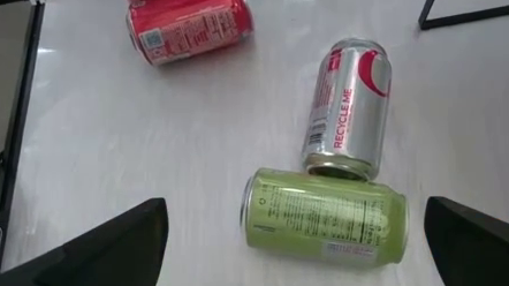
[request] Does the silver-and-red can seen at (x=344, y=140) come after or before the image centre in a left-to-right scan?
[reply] after
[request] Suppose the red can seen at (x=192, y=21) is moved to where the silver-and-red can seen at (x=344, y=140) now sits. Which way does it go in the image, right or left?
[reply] right
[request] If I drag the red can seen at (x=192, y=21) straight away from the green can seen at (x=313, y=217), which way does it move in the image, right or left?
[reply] left
